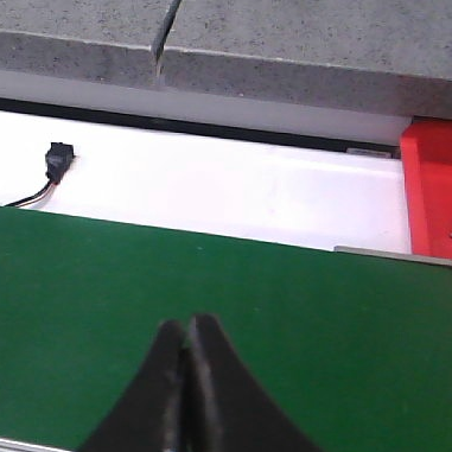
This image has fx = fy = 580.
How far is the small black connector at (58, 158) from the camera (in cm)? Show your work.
Real size ≈ 3.7 cm
Opposite edges: (47, 177), (67, 143)
Size in pixels = √((67 - 47)² + (177 - 143)²) = 39 px
Depth = focal length × real size / size in pixels = 580 × 3.7 / 39 = 55.0 cm
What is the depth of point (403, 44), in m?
0.486
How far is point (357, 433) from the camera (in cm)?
29.5
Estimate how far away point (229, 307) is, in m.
0.343
